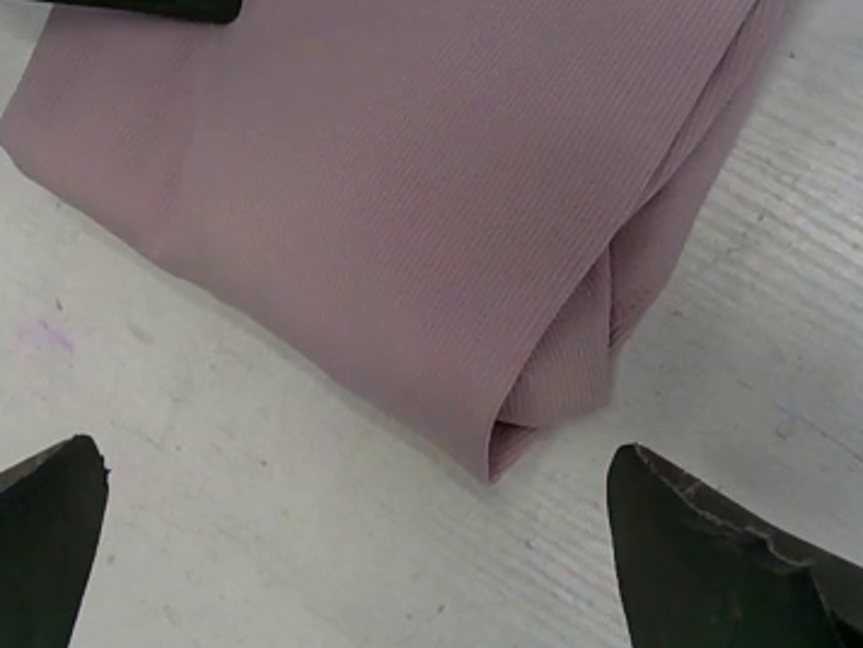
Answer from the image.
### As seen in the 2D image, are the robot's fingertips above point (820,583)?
Yes.

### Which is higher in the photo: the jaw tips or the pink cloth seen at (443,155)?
In the photo, the pink cloth seen at (443,155) appears higher than the jaw tips.

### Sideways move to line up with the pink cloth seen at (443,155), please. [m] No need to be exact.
Just about 0.02 meters right.

